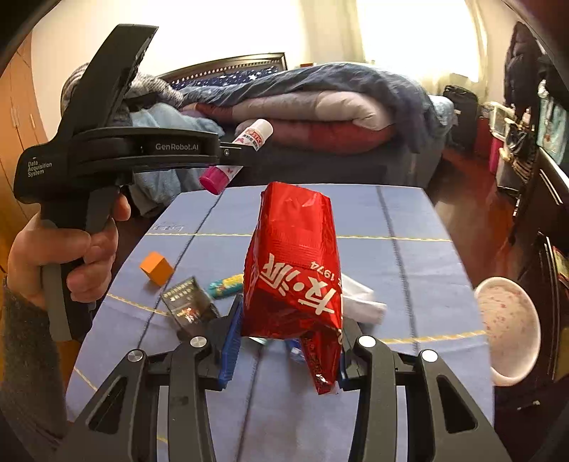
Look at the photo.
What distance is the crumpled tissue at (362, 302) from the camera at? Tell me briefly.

Roughly 0.182 m.

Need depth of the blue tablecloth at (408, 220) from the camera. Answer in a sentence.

I'd say 0.313 m.

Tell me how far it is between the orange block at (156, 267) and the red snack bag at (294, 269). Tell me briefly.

Best guess: 0.270 m.

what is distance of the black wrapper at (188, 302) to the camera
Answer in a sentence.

I'd say 0.238 m.

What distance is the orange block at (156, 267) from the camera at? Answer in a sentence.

It's about 0.275 m away.

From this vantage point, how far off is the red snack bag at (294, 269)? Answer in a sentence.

It's 0.078 m away.

